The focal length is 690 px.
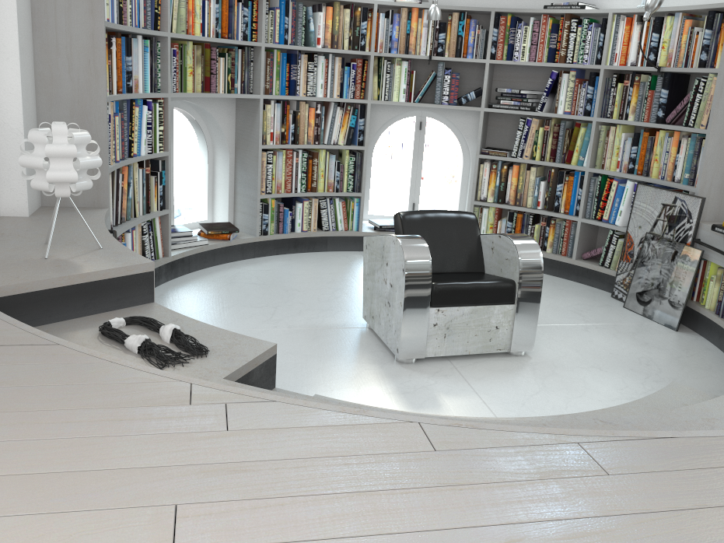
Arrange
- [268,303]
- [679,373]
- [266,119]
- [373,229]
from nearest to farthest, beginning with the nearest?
[679,373]
[268,303]
[266,119]
[373,229]

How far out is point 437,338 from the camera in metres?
3.71

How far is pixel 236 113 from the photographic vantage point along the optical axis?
5.46 m

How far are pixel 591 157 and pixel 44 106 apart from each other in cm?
380

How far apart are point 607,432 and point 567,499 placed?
34 cm

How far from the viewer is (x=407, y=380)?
138 inches

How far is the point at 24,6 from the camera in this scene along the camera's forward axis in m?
3.26

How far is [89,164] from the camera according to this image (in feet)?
8.86

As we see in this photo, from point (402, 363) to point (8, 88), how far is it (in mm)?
2370

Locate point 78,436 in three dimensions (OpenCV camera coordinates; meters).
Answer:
(-0.61, 0.35, 1.48)

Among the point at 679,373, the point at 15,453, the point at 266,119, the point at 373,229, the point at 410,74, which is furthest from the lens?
the point at 373,229

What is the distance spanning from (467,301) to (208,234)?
2399 mm

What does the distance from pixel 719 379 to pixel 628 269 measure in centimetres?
134

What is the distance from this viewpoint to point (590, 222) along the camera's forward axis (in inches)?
209

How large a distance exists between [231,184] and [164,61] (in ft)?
4.53

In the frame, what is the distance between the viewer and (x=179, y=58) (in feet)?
15.2

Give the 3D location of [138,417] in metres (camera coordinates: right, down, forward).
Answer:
(-0.51, 0.33, 1.57)

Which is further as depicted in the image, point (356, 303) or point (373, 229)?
point (373, 229)

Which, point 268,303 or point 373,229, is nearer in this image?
point 268,303

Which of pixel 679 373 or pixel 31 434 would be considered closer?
pixel 31 434

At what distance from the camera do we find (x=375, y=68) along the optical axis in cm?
561

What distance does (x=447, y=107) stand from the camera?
5.66 m

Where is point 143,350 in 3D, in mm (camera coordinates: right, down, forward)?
(-737, 266, 2325)
